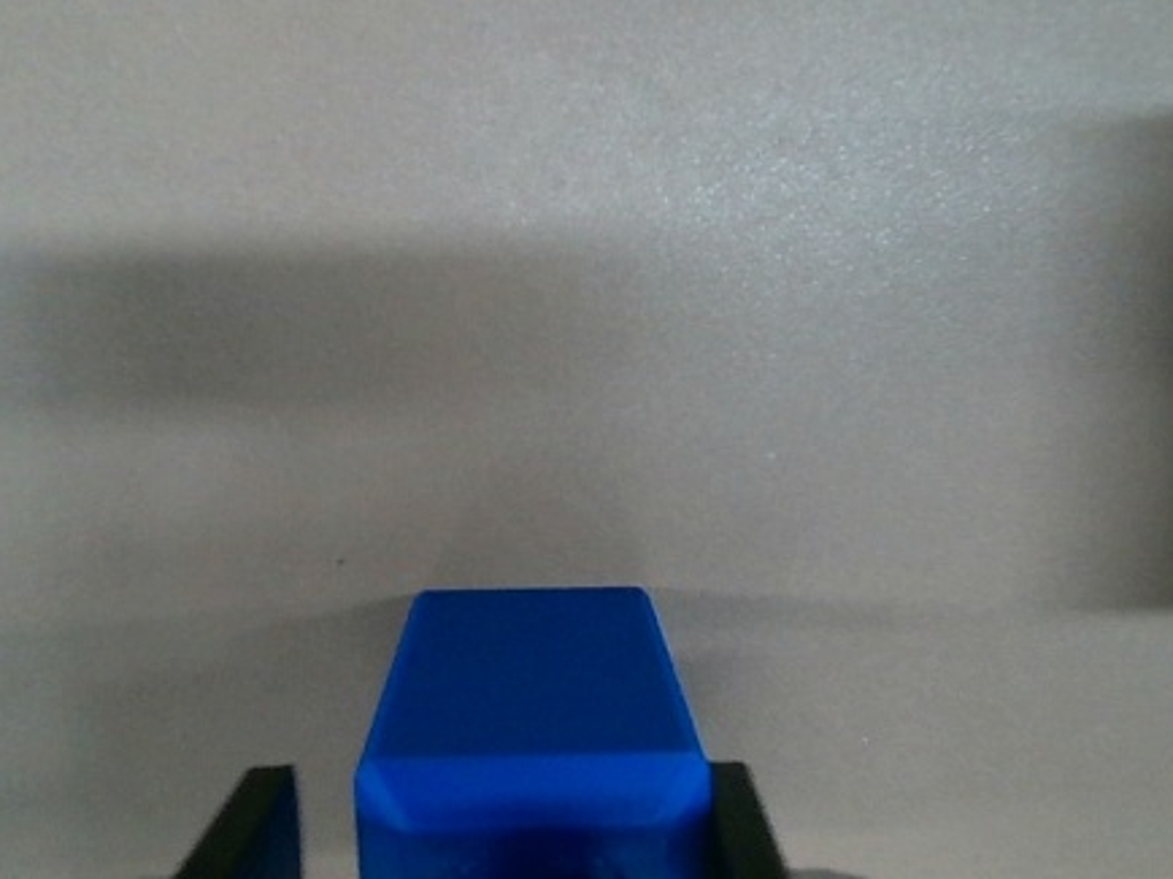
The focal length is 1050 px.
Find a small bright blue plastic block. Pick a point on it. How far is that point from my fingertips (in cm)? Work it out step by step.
Where the fingertips would meet: at (506, 784), depth ≈ 15.5 cm
Small bright blue plastic block: at (533, 777), depth ≈ 13.3 cm
Forward = object depth − fingertip depth = 13.3 − 15.5 = -2.2 cm
Right of the fingertips ≈ 0.5 cm
Down from the fingertips ≈ -0.8 cm
Total distance = √(forward² + right² + down²) = √((-2.2)² + 0.5² + (-0.8)²) = 2.4 cm
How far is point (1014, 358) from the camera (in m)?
0.196
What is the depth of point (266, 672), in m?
0.200
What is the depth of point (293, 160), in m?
0.184
